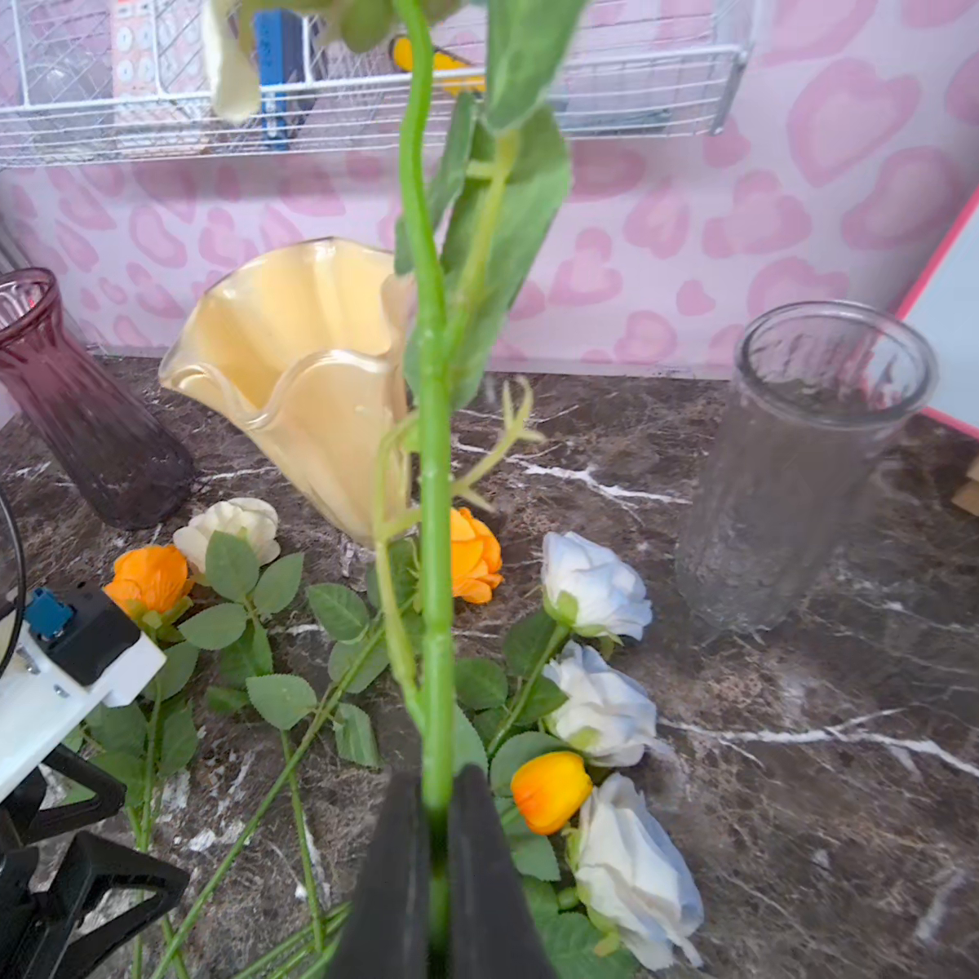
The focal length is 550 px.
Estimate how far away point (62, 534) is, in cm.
56.9
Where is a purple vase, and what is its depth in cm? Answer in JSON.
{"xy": [15, 334], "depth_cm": 39.1}
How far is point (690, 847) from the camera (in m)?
0.316
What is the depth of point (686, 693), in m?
0.364
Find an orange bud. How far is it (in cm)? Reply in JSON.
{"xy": [554, 786], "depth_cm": 30.8}
